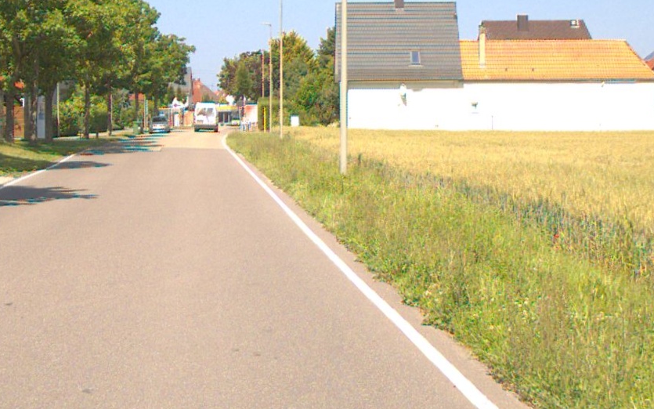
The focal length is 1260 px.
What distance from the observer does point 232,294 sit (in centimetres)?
1115

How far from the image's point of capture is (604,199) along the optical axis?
13.7 meters

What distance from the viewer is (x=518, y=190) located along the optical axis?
16.6 meters

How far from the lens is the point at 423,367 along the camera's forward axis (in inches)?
319

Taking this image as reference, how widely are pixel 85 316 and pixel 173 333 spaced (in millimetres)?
1048

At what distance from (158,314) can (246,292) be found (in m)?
1.56

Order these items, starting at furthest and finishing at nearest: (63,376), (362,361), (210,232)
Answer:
(210,232) → (362,361) → (63,376)

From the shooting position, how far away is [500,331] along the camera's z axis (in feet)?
28.2

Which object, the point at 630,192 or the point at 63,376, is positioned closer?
the point at 63,376

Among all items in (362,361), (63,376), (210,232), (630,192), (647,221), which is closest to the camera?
(63,376)

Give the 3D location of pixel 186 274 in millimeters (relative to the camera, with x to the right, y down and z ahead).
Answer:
(-1395, 663, 12568)

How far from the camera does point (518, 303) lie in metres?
9.46

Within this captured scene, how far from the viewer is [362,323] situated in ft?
32.4

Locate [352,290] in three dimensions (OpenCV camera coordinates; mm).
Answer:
(229, 736, 11595)

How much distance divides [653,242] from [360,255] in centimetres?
348

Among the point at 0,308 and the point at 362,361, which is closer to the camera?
the point at 362,361

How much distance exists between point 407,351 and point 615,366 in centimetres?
217

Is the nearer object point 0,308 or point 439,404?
point 439,404

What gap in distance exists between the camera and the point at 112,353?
327 inches

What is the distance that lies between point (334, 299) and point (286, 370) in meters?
3.12

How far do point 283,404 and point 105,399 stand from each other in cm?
99

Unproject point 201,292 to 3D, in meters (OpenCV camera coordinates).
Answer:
(-1.11, 0.74, 11.17)

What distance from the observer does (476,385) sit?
757cm
